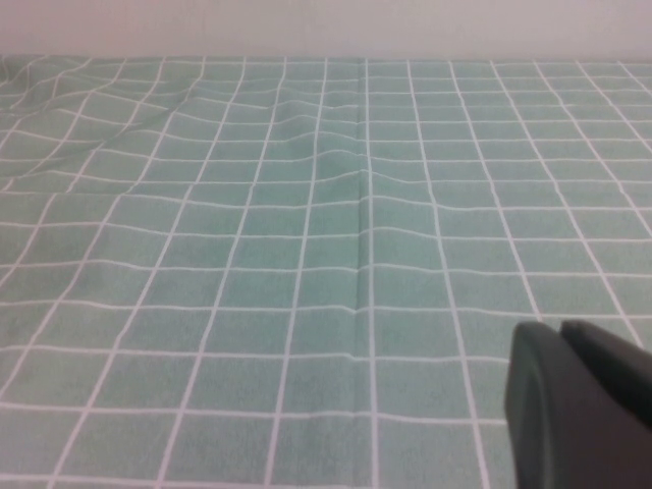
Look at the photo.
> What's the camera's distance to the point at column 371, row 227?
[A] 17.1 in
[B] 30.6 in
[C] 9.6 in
[A]
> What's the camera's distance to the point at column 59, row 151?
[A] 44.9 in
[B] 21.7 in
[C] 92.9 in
[B]
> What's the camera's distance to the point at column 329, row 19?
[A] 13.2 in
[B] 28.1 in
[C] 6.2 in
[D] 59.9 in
[B]
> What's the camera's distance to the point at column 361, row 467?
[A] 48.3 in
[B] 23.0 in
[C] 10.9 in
[C]
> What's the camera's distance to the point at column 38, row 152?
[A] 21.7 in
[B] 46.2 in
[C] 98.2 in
[A]
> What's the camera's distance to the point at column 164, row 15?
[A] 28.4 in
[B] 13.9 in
[A]
